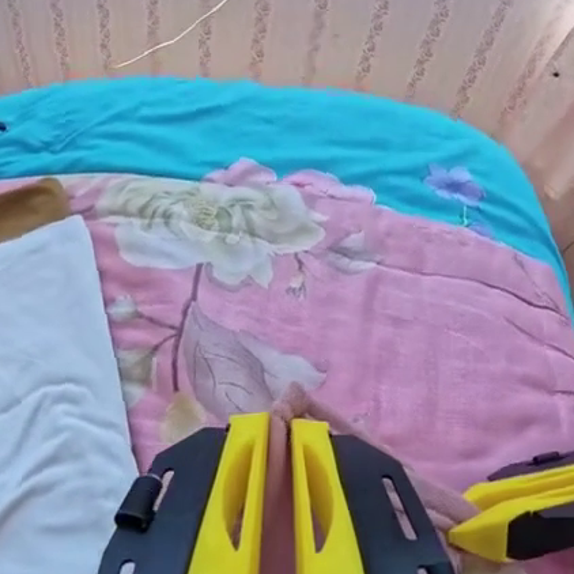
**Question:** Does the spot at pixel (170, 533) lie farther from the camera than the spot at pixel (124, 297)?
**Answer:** No

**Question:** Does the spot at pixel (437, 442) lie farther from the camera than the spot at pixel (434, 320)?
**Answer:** No

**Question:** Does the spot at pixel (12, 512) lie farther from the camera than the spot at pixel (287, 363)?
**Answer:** No

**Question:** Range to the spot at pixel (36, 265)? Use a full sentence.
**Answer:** The spot at pixel (36, 265) appears at a camera distance of 26.4 cm.

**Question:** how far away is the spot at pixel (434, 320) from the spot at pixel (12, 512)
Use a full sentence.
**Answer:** The 3D distance between the spot at pixel (12, 512) and the spot at pixel (434, 320) comes to 30.9 cm.

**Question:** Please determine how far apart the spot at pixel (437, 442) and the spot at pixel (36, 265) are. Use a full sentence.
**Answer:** The distance from the spot at pixel (437, 442) to the spot at pixel (36, 265) is 31.3 cm.

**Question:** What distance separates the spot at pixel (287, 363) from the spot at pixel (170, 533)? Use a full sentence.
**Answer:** The spot at pixel (287, 363) and the spot at pixel (170, 533) sit about 17.5 cm from each other.

